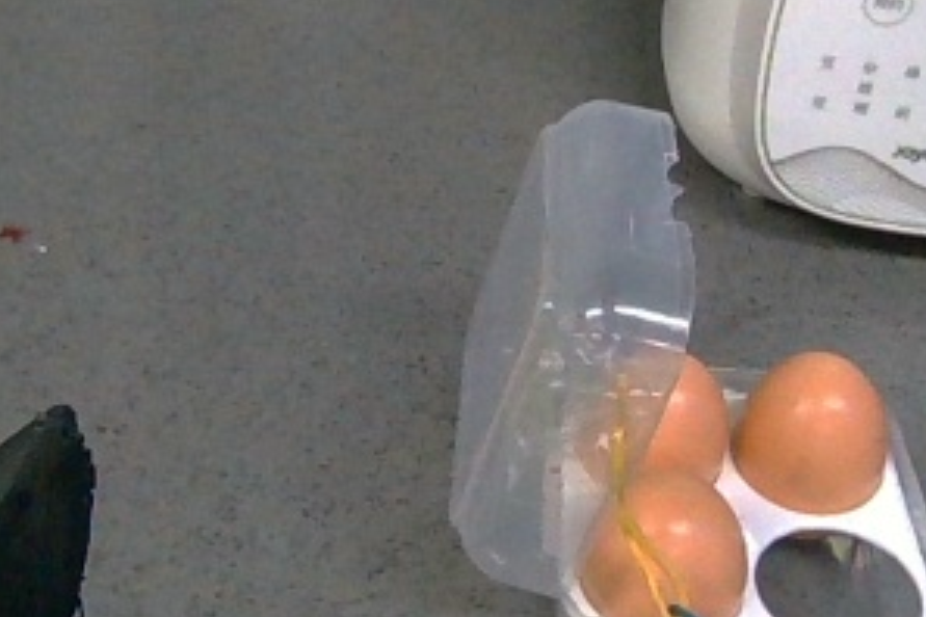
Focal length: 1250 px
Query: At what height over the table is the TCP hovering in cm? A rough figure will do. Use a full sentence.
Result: The fingertips are 21 cm off the table.
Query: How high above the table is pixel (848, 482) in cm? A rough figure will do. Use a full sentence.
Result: Measured up from the table, pixel (848, 482) is at 5 cm.
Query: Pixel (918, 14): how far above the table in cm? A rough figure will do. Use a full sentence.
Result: Pixel (918, 14) is 11 cm above the table.
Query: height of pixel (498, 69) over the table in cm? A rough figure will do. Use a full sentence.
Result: Relative to the table, the height of pixel (498, 69) is 0 cm.
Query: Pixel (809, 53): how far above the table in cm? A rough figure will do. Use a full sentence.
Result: Pixel (809, 53) is 9 cm above the table.
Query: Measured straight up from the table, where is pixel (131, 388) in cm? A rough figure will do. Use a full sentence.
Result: Pixel (131, 388) is 0 cm above the table.
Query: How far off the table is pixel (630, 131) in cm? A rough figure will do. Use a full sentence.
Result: Measured up from the table, pixel (630, 131) is at 16 cm.
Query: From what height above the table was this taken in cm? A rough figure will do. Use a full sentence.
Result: The camera is 28 cm above the table.
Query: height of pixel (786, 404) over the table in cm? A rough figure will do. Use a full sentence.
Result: Pixel (786, 404) is 5 cm above the table.
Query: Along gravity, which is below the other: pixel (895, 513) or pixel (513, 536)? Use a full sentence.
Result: Of pixel (895, 513) and pixel (513, 536), pixel (895, 513) is lower.
